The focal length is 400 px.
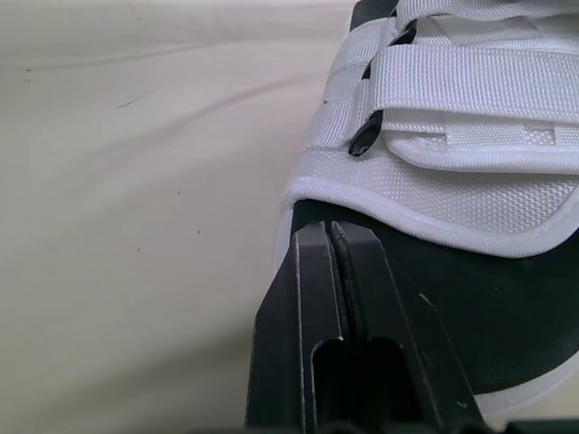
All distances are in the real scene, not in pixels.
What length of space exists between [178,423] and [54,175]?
0.102 metres

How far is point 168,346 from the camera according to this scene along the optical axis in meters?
0.101

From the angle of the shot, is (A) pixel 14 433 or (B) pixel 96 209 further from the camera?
(B) pixel 96 209

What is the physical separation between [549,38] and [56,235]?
15.7cm

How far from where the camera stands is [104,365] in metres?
0.096

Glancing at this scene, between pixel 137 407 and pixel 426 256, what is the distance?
7.6 centimetres

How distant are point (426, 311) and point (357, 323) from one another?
12 mm

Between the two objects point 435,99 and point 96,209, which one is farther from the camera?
point 96,209

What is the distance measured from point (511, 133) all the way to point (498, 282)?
3.5 centimetres

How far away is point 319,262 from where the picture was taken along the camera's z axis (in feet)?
0.239

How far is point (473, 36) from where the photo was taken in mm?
115

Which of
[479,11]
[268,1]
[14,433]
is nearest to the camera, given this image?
[14,433]

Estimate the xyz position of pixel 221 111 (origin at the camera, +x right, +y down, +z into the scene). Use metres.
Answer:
(-0.031, -0.048, 0.181)

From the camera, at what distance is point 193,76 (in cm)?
20.3

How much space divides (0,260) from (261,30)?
197 mm

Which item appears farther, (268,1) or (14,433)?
(268,1)

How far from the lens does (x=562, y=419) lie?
0.138ft

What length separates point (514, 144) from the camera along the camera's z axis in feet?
0.302

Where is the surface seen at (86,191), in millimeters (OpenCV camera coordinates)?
(-71, -9, 140)

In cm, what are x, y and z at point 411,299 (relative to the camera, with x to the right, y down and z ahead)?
(2.0, 1.4, 6.7)

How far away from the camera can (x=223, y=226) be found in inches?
5.17

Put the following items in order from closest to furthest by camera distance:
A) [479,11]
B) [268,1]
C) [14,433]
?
1. [14,433]
2. [479,11]
3. [268,1]

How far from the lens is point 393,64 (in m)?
0.103
